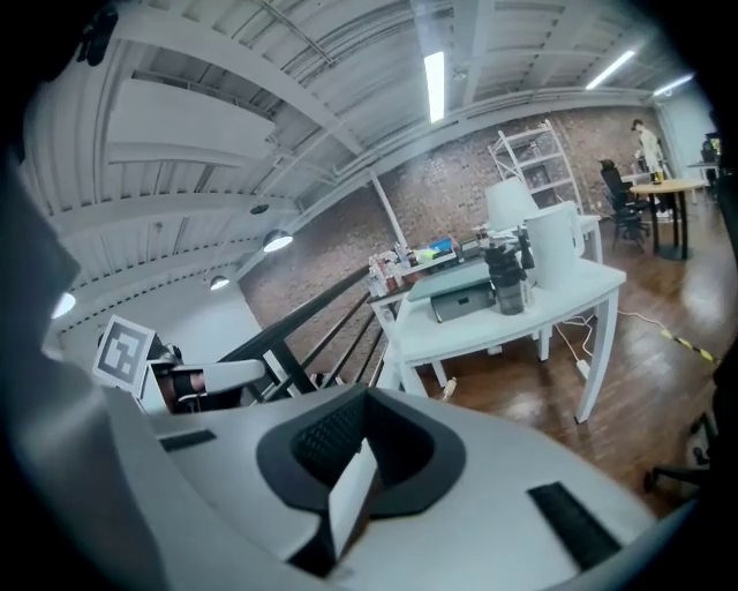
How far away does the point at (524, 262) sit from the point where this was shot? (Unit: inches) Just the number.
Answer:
22.7
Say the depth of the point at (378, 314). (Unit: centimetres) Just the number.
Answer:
135.5
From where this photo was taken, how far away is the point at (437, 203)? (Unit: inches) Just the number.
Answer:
113.5
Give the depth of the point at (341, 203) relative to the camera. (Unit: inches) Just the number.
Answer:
133.4
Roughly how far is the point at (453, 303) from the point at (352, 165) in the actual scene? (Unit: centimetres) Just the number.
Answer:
314.1
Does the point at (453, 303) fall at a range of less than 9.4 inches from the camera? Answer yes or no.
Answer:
No.
